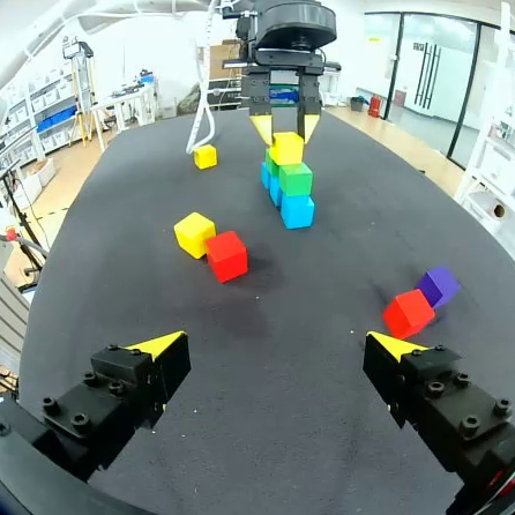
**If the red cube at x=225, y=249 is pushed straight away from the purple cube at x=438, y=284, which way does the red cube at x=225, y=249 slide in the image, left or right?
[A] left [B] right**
A

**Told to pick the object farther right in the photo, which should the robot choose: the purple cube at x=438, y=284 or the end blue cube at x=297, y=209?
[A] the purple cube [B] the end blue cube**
A

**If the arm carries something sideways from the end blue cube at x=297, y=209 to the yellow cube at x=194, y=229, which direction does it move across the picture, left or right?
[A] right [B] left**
B

